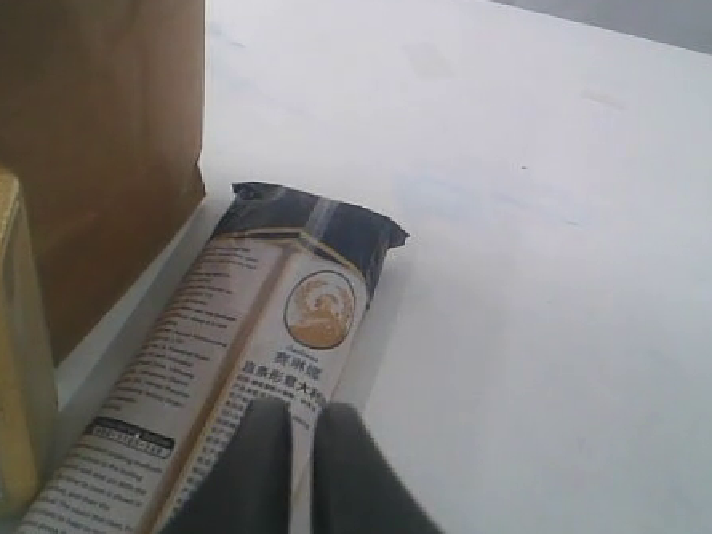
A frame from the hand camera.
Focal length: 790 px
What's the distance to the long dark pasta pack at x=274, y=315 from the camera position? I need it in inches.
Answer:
13.6 inches
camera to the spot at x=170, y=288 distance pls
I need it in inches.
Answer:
15.5 inches
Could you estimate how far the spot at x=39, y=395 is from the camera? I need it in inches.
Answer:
11.0 inches
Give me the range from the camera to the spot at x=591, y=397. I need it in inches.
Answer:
15.0 inches
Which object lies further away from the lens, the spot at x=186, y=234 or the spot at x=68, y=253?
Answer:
the spot at x=186, y=234
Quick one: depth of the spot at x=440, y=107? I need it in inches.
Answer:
21.6 inches
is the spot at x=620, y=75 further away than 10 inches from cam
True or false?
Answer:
true
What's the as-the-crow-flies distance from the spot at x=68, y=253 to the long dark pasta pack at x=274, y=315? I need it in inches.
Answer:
3.6 inches
